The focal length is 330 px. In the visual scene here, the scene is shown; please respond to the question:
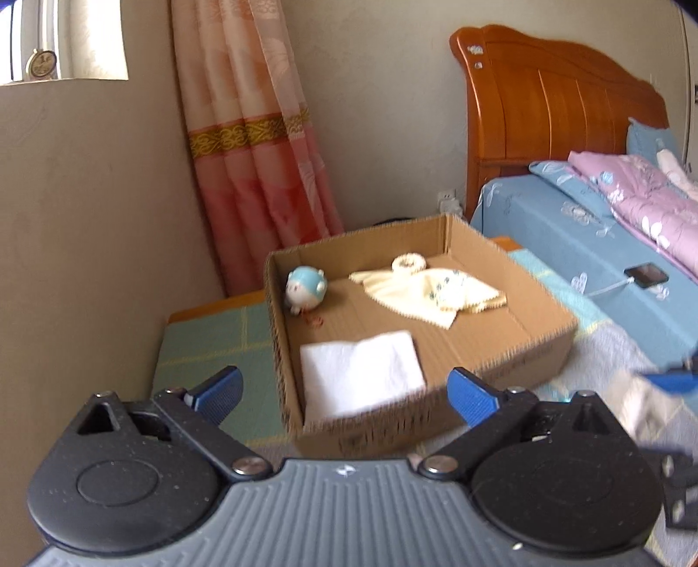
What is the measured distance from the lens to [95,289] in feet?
0.86

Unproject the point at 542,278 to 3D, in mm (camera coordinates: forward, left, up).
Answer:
(408, -285, 21)

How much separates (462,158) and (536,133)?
1.133 feet

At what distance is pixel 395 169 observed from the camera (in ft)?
3.96

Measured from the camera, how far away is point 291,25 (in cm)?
82.5

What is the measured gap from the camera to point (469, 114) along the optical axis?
3.345 feet

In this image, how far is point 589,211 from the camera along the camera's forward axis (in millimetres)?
816

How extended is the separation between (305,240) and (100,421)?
0.81 meters

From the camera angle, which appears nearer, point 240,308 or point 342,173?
point 240,308

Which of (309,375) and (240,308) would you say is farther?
(240,308)

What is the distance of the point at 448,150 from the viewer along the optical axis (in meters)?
1.20

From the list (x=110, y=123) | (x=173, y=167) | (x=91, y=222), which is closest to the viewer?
(x=91, y=222)

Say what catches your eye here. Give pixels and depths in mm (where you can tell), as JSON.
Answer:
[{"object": "round blue-and-white toy", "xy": [305, 287], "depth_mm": 358}, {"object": "cream cloth", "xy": [436, 292], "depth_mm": 362}, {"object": "folded white cloth", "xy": [361, 371], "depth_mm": 288}, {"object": "small ring", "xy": [409, 262]}]

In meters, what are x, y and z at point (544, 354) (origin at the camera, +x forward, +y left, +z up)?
(0.231, -0.165, -0.052)

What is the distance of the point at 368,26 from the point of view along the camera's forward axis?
87.5cm

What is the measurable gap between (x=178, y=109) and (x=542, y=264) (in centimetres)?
80.6

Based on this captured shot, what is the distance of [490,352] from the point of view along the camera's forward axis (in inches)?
11.59

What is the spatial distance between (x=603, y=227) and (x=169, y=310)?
110.7cm
